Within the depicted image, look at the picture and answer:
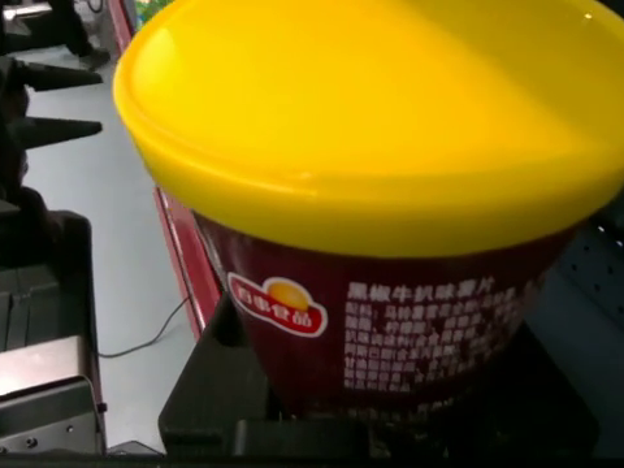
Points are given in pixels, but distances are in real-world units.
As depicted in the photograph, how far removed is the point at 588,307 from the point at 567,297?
0.018 m

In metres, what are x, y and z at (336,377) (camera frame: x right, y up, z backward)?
(0.004, -0.021, -0.063)

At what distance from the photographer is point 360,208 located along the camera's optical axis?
0.040 meters

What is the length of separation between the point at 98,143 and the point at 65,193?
13.23 inches

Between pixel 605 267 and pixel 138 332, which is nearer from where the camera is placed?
pixel 605 267

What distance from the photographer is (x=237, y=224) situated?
46 mm

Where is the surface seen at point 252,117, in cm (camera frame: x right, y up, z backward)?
(-0.7, 1.3, -4.7)

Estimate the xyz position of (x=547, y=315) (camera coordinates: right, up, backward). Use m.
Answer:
(0.206, -0.071, -0.367)

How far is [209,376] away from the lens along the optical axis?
78 mm

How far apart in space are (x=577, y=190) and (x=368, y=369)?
1.39 inches

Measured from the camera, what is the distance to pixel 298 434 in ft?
0.219

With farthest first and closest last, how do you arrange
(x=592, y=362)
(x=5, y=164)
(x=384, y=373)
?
(x=5, y=164)
(x=592, y=362)
(x=384, y=373)

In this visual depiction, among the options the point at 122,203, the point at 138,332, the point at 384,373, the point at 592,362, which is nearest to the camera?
the point at 384,373

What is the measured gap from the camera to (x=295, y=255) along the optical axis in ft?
0.154

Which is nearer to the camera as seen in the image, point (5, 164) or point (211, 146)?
point (211, 146)

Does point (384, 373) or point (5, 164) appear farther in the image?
point (5, 164)

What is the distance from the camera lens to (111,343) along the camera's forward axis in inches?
54.08

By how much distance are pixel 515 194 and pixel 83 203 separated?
203.4 centimetres

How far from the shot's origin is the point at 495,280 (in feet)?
0.161

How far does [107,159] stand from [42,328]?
1729 mm

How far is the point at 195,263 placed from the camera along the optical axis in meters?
0.414

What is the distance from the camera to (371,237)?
0.139 ft

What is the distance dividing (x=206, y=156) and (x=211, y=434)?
0.163 feet
